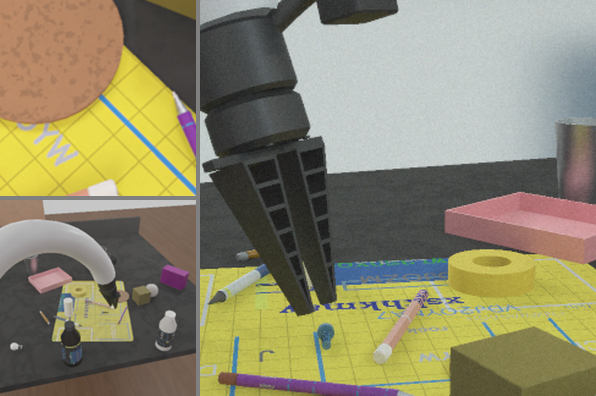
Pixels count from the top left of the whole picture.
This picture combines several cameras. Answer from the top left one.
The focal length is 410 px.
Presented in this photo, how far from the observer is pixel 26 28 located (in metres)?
0.227

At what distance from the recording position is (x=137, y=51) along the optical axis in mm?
229

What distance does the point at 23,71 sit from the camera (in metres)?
0.220

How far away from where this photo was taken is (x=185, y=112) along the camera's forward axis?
210mm

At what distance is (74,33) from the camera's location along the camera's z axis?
0.227 m

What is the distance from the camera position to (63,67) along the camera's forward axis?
0.221m

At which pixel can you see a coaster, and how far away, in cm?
(35, 42), 22.5 cm
